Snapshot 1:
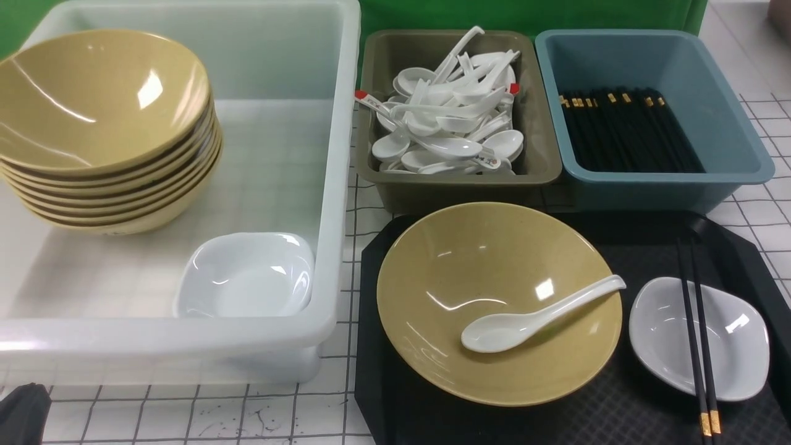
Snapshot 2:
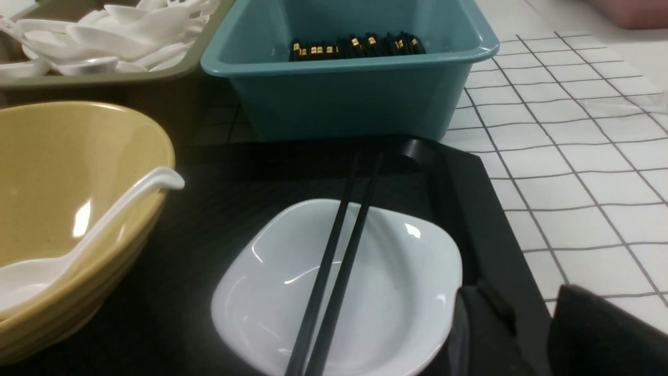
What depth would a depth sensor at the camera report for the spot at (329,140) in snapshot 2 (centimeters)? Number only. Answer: 41.5
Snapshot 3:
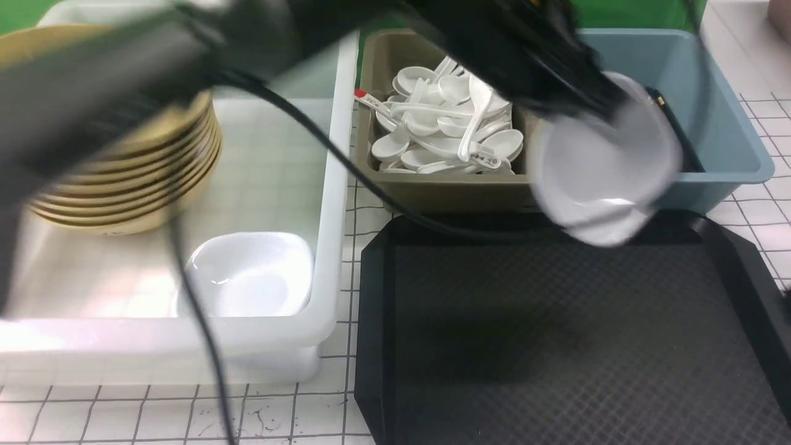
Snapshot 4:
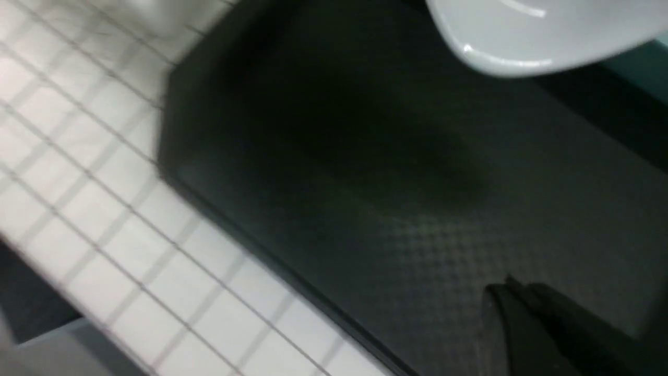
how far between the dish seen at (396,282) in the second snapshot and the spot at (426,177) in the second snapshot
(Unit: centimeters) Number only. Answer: 11.9
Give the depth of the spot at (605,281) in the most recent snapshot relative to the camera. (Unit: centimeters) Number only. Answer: 36.4
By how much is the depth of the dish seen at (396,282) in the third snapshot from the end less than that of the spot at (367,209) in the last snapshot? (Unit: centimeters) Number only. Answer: 9.5
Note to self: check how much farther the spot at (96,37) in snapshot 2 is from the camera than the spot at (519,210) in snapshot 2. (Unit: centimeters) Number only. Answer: 9.0
